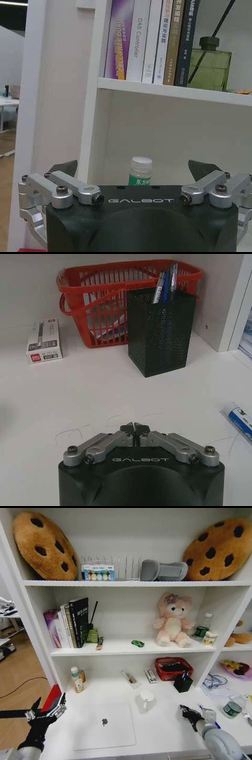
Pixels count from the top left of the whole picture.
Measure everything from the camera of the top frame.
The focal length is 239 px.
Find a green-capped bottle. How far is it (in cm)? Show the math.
Position in the image: (140, 170)
Edges: (130, 170), (150, 172)
Apparent size = sqrt((150 - 130)^2 + (172 - 170)^2) = 20 px
Real size: about 3.7 cm
Depth = focal length * real size / apparent size = 239 * 3.7 / 20 = 44.2 cm
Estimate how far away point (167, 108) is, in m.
0.64
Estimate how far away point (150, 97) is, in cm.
64.5
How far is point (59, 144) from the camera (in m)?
0.68
